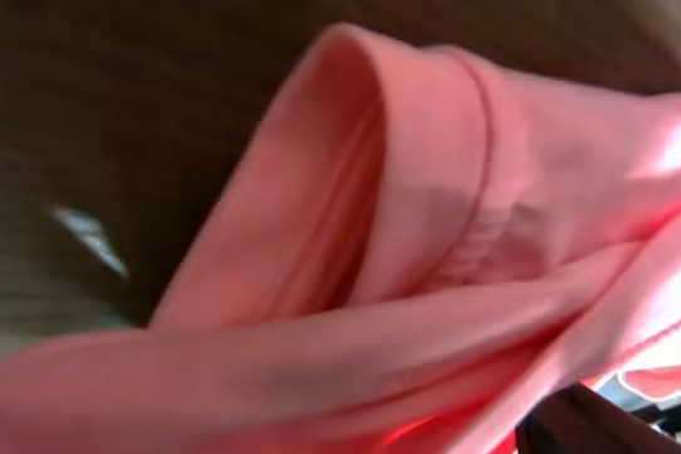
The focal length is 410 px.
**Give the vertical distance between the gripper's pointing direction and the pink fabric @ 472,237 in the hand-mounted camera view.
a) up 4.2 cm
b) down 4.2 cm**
a

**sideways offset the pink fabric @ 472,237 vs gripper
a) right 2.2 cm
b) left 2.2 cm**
a

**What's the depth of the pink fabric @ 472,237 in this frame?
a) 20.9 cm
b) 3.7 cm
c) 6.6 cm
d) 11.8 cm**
c

